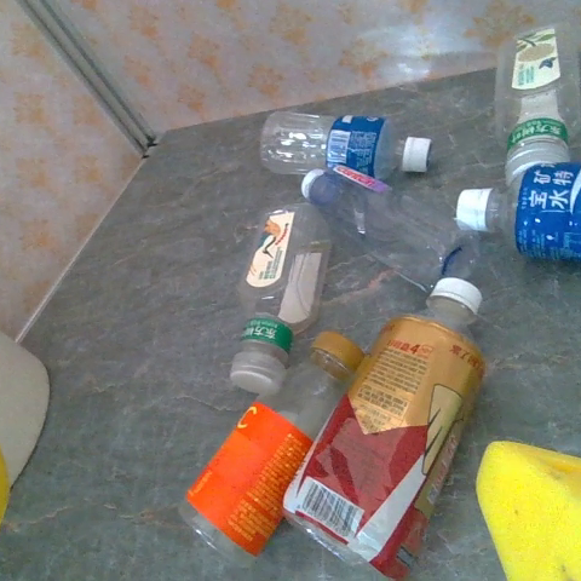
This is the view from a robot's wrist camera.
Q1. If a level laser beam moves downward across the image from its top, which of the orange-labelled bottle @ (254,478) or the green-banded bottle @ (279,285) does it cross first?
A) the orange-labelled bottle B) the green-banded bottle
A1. B)

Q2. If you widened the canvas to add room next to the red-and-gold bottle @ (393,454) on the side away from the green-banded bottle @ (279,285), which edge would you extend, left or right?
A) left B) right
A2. B)

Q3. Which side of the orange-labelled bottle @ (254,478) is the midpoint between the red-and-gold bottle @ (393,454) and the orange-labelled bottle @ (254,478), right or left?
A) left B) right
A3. B)

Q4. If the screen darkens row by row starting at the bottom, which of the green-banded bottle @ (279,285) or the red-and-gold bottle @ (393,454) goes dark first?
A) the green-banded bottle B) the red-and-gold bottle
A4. B)

